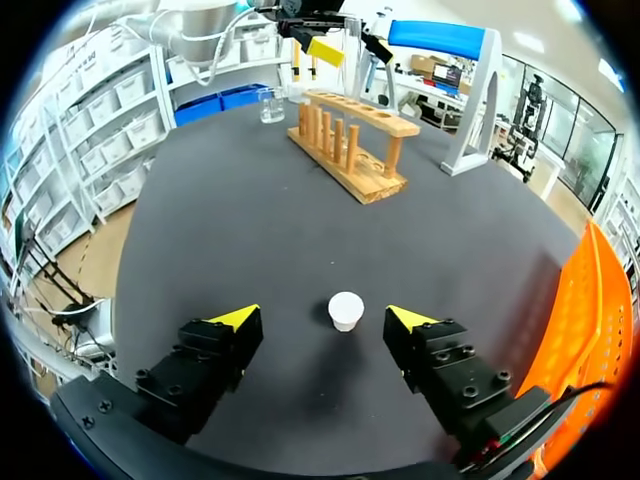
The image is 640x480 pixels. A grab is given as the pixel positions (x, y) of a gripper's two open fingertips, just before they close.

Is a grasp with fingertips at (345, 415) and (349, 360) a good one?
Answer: No

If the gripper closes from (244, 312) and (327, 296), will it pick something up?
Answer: No

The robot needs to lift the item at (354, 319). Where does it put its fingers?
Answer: [[313, 311], [374, 323]]

